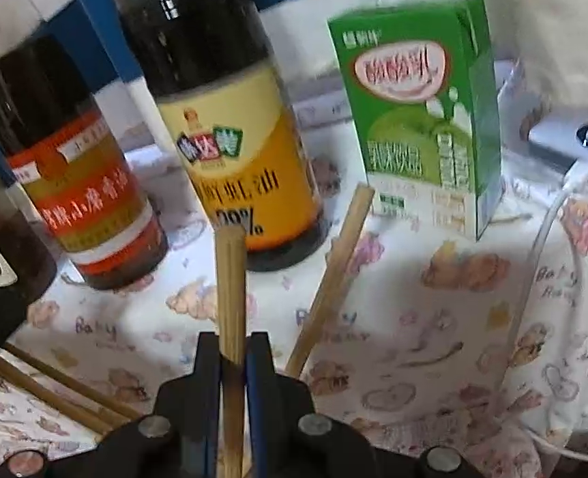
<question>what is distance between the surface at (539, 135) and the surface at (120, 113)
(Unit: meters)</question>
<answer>About 0.248 m, straight-line.</answer>
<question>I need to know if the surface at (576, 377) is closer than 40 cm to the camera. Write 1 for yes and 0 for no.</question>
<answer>1</answer>
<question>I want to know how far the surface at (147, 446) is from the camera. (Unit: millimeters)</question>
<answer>69 mm from the camera.</answer>
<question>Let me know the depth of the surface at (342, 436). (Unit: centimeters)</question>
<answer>Estimated at 7.8 cm.</answer>
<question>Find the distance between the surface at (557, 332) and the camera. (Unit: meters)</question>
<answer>Its depth is about 0.215 m.</answer>
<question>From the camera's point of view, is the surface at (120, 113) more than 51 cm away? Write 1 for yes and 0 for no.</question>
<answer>0</answer>
